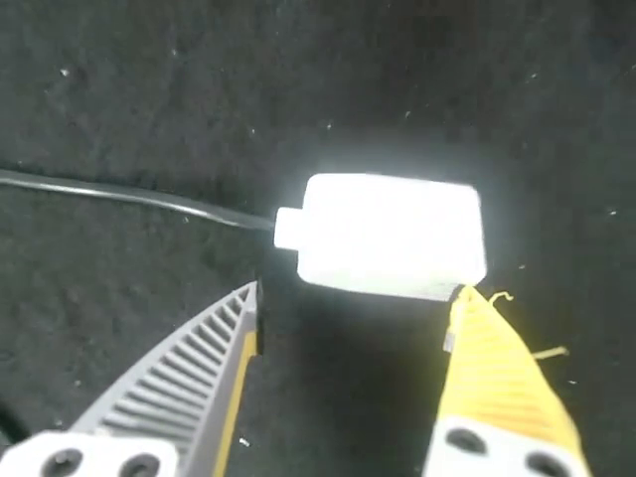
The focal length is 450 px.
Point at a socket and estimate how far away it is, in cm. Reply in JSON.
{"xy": [388, 233], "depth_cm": 12.9}
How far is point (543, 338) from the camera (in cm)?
15.3
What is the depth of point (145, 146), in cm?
15.6
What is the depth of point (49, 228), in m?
0.15
